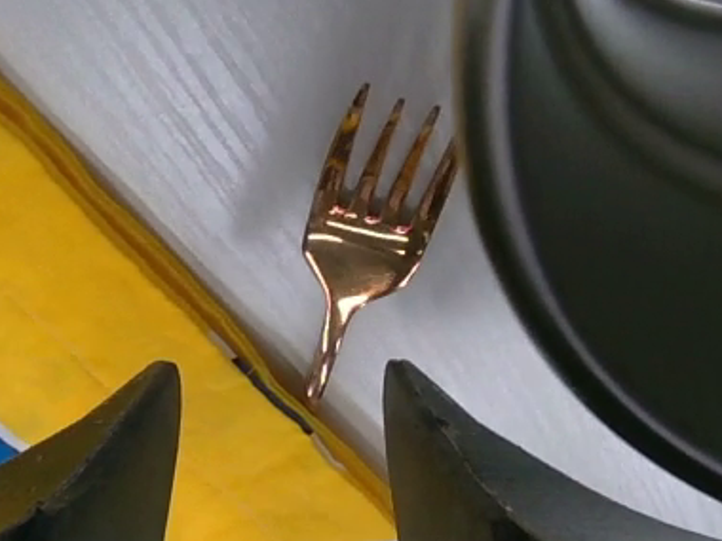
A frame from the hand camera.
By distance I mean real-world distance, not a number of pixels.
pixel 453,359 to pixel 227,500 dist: 9 cm
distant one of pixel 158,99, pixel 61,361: pixel 61,361
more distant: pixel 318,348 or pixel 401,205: pixel 318,348
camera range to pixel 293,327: 17 cm
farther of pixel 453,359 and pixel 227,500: pixel 227,500
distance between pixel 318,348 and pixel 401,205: 4 cm
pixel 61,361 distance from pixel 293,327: 7 cm
